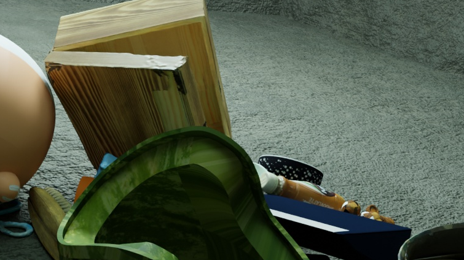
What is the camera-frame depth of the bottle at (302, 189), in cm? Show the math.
Edges: (261, 178), (344, 199)
Actual size across the view ≈ 14.5 cm
Size in pixels = √((344 − 261)² + (199 − 178)²) = 86 px
Focal length ≈ 560 px
Distance from the camera = focal length × actual size ÷ size in pixels = 560 × 14.5 ÷ 86 = 94.4 cm
